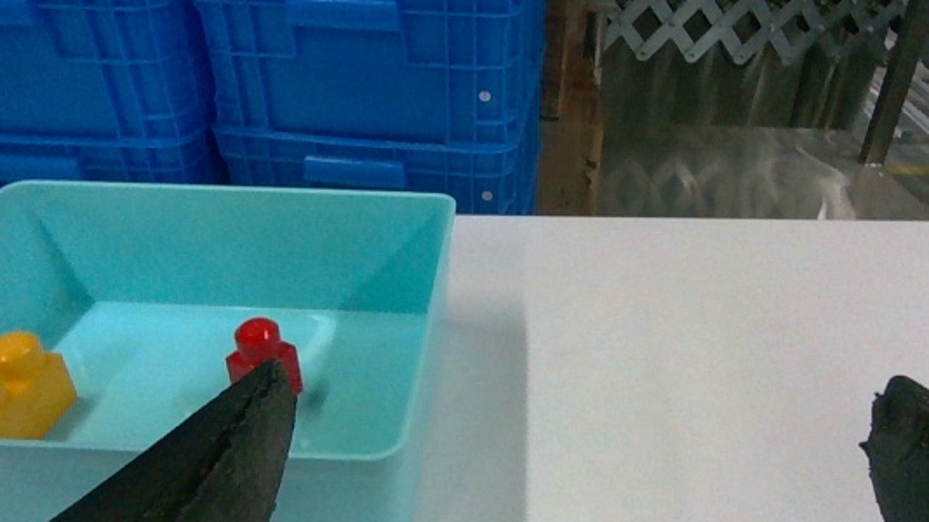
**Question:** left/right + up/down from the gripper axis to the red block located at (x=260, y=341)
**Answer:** left 15.7 cm; down 18.5 cm

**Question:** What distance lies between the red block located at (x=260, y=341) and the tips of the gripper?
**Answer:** about 34.4 cm

